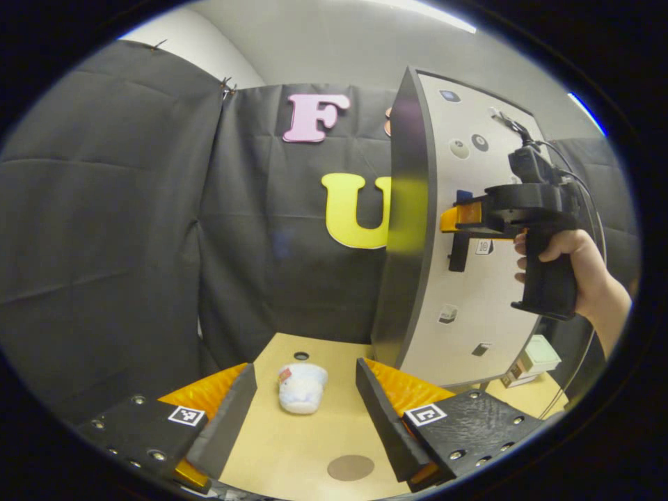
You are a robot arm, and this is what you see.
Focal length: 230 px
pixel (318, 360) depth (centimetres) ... 72
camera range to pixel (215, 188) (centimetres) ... 90
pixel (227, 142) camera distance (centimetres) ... 87
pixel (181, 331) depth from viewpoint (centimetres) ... 82
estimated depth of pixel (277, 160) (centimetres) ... 91
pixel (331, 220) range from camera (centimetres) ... 89
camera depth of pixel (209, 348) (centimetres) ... 103
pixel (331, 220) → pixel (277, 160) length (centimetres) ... 40
